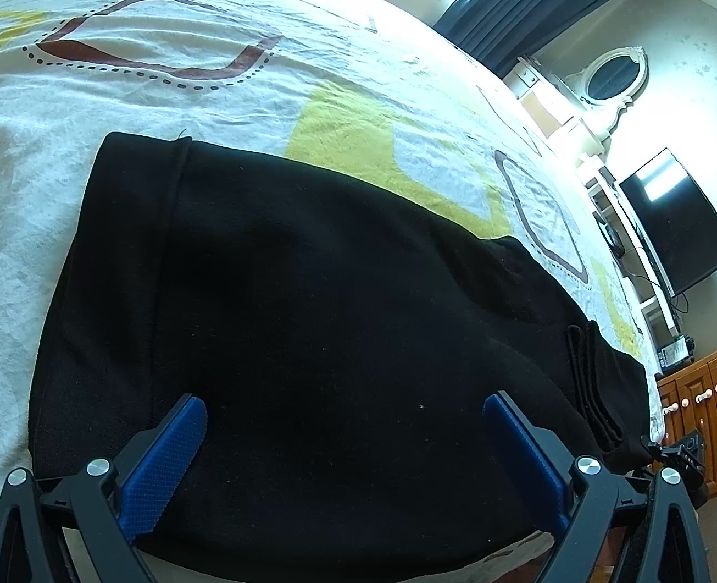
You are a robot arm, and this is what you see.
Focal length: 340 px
(1) please estimate depth for pixel (147, 98)
Use millimetres. Digits only.
Solution: 160
(2) Length of the straight line joining pixel (147, 98) and pixel (102, 304) in millimetres? Digits only.
Solution: 155
(3) Report the point-to-point distance between pixel (151, 254) and pixel (63, 304). Use millimetres. Digits only.
Solution: 37
(4) Less than 78 millimetres from the camera: is that where pixel (151, 254) is?
Solution: nope
(5) From the camera's point of view, which is nearer: pixel (257, 215) or pixel (63, 304)?
Solution: pixel (63, 304)
(6) Estimate the distance from the camera to pixel (100, 176). Use millimetres. Digits only.
Solution: 98
